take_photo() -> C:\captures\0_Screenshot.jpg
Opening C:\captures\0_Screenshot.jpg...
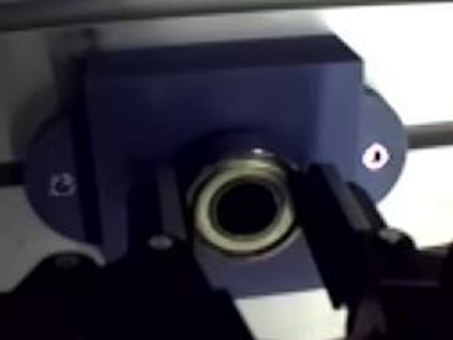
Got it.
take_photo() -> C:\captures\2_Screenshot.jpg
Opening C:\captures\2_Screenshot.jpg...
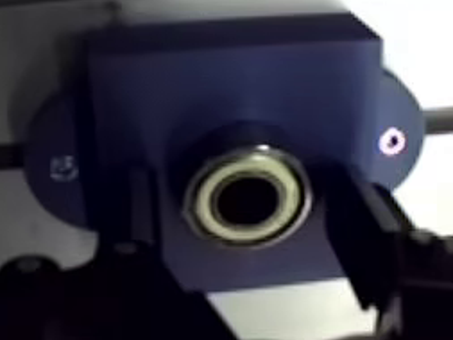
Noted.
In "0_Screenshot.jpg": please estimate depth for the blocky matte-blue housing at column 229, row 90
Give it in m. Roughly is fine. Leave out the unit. 0.18
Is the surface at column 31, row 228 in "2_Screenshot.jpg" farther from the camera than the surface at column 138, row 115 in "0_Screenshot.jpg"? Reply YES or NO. YES
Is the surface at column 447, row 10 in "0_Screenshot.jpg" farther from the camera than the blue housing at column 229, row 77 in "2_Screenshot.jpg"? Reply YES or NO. YES
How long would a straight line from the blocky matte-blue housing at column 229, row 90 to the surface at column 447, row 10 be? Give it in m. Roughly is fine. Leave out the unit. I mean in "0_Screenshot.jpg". 0.08
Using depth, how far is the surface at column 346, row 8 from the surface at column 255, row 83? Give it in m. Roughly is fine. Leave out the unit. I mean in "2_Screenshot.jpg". 0.04
